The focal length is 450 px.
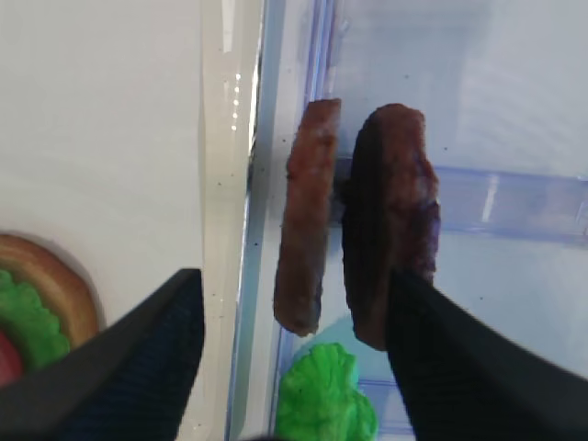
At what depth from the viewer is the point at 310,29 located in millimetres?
202

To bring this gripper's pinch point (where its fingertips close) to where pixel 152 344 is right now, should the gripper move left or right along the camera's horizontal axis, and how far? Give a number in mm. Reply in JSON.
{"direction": "left", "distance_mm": 26}

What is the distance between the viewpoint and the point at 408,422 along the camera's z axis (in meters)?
0.266

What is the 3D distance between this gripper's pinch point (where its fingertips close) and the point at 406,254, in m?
0.035

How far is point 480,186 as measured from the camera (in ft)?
0.738

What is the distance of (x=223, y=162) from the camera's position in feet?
0.708

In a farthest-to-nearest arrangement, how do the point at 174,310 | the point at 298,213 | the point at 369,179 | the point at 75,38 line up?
the point at 75,38
the point at 369,179
the point at 298,213
the point at 174,310

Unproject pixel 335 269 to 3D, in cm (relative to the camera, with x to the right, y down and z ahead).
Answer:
(2.1, 3.4, 23.7)

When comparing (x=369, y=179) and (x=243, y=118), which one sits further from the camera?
(x=243, y=118)

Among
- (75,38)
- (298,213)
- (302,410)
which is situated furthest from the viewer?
(302,410)

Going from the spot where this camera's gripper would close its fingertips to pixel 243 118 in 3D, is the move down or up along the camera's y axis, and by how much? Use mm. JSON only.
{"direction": "up", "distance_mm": 67}

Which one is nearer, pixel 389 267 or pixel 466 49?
pixel 389 267

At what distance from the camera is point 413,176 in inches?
5.19

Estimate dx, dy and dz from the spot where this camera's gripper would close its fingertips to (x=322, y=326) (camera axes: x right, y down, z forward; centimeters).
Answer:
(1.4, 4.1, 12.5)

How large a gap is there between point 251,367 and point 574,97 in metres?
0.214

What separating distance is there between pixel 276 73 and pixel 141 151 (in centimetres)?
7.3

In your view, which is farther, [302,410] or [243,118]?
[302,410]

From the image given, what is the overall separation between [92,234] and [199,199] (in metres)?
0.056

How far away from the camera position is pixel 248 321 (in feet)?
0.797

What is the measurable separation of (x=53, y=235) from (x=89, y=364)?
17.4 centimetres

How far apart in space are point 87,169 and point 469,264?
198mm

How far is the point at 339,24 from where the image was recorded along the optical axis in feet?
0.661

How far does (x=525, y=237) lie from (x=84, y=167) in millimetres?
222

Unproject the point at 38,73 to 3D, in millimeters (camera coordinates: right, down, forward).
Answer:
(-115, -59, 202)

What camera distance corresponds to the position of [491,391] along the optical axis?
65mm

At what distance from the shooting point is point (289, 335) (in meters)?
0.246

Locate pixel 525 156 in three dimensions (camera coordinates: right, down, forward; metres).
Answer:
(0.112, -0.024, 0.221)
